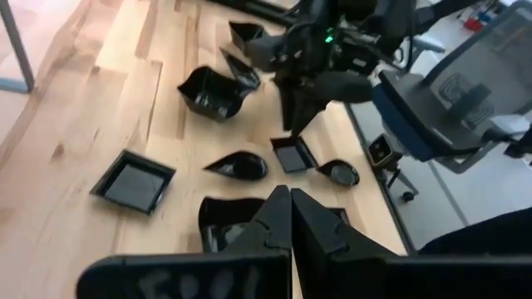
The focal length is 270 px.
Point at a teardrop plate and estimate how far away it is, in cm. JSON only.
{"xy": [239, 165], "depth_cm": 35.7}
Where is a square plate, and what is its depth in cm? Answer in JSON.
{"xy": [133, 181], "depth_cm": 29.1}
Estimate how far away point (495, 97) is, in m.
1.343
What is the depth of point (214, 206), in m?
0.280
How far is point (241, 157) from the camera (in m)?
0.365
